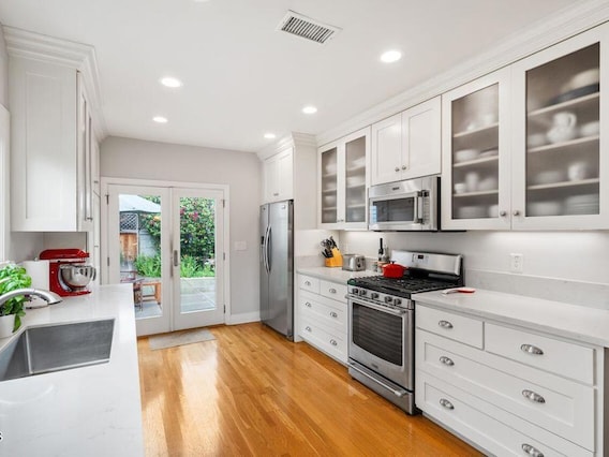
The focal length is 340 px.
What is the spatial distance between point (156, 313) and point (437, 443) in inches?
143

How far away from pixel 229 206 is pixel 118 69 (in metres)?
2.59

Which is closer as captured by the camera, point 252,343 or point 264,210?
point 252,343

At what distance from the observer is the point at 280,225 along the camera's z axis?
172 inches

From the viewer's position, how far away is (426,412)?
242 cm

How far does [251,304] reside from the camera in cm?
507

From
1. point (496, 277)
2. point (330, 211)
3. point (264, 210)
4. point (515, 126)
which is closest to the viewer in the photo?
point (515, 126)

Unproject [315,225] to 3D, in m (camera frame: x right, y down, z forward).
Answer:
(0.14, -0.03, 4.26)

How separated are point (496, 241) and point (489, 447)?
4.52 feet

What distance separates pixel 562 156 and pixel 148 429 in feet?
10.3

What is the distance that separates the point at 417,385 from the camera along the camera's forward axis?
8.13 ft

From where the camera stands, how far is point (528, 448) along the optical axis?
5.91 feet

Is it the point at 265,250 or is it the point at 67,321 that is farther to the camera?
the point at 265,250

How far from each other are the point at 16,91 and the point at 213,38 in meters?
1.21

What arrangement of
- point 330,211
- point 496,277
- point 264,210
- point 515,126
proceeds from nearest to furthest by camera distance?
point 515,126 < point 496,277 < point 330,211 < point 264,210

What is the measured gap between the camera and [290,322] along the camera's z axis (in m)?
4.21

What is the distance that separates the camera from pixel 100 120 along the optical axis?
3.50 metres

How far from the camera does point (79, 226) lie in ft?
7.18

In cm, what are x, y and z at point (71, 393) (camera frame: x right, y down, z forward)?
(-68, 48, 98)

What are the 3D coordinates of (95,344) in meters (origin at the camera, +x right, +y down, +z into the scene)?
(-1.10, 0.61, 1.77)

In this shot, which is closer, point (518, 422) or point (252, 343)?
point (518, 422)

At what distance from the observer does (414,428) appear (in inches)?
92.4

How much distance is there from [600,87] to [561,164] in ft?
1.36
